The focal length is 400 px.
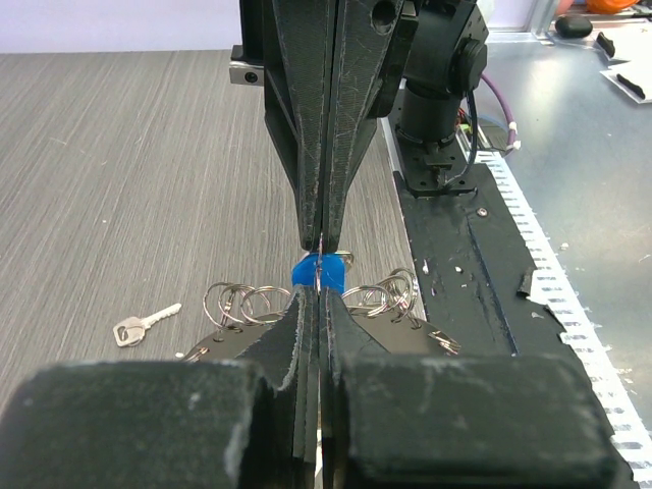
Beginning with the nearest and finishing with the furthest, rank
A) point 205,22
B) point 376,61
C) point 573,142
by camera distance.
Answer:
1. point 376,61
2. point 573,142
3. point 205,22

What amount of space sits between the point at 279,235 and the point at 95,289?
0.530 feet

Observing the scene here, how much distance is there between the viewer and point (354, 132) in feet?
0.445

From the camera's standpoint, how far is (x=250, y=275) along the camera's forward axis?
1.120ft

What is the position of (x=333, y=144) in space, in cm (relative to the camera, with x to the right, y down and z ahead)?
(0.2, -3.5, 13.6)

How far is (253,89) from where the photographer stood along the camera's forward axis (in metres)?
0.543

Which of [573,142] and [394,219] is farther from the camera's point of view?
[573,142]

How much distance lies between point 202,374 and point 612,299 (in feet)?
1.255

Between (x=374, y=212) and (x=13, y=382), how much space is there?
317 mm

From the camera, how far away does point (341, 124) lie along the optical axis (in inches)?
5.30

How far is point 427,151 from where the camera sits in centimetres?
43.2

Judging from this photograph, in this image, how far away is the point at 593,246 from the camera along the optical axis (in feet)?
1.185

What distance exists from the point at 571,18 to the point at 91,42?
0.770m

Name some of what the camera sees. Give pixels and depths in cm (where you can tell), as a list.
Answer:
- blue-headed key (304, 273): 15.6 cm
- loose silver key (144, 326): 30.8 cm
- dark keyring (413, 339)

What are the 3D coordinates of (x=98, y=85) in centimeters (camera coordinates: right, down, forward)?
(-31.8, -22.5, 55.1)

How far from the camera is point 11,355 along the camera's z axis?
0.294 m

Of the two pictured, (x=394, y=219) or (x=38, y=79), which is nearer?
(x=394, y=219)

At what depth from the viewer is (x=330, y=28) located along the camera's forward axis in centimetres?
12.8
